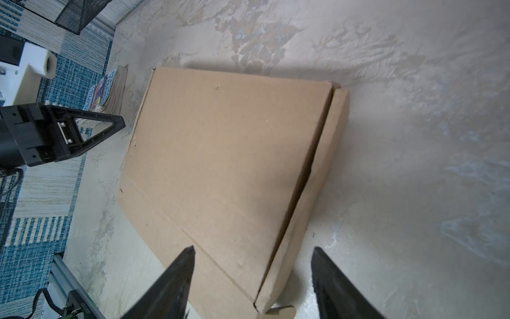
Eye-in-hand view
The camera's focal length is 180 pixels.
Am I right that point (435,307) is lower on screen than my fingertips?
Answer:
Yes.
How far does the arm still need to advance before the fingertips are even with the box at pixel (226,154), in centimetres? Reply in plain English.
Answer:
The approach depth from the fingertips to the box at pixel (226,154) is about 9.1 cm.
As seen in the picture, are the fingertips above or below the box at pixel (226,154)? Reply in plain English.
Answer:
In the picture, the fingertips are below the box at pixel (226,154).
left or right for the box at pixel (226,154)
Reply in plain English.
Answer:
Horizontally, the box at pixel (226,154) is offset from the gripper to the left.
